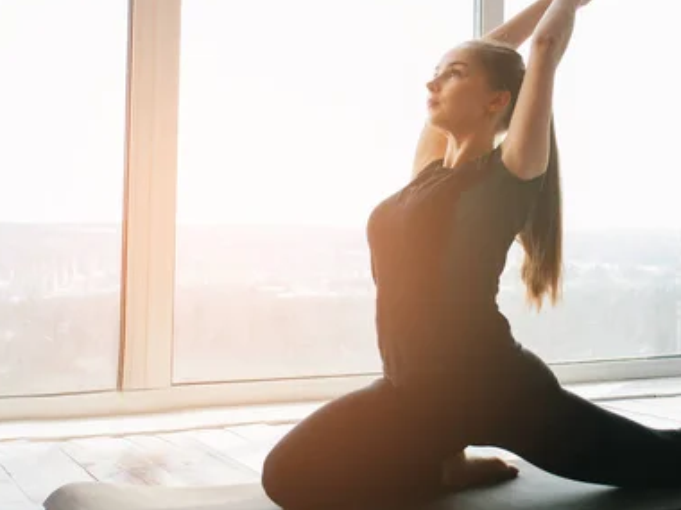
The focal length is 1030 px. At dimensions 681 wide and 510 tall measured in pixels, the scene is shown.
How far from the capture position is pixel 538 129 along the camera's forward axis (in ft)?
5.62

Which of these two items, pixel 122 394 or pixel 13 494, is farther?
pixel 122 394

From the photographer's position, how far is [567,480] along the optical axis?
6.59 feet

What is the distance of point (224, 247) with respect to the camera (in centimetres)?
304

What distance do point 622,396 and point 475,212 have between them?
5.49ft

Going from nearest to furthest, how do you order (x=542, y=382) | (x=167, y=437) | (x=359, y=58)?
(x=542, y=382), (x=167, y=437), (x=359, y=58)

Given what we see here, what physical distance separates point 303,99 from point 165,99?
434mm

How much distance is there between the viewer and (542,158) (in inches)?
68.3

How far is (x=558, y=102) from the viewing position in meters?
3.57

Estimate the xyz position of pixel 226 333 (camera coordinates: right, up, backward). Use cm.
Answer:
(-33, -23, -304)

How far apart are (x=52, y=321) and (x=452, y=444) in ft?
4.73

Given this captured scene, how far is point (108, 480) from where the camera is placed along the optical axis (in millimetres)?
2082

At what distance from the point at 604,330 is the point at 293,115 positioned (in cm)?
143

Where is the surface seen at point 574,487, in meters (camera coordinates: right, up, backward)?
(0.45, -0.45, -1.94)

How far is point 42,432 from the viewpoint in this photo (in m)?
2.57

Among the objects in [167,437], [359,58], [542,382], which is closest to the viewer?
[542,382]

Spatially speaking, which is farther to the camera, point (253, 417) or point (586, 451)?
point (253, 417)

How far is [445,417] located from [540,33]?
682 millimetres

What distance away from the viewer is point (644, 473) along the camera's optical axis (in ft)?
6.03

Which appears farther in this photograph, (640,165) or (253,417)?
(640,165)

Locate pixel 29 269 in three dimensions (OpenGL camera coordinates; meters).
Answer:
(-0.83, -0.04, -2.83)

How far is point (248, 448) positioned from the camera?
2.40m

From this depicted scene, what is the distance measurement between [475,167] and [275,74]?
142cm
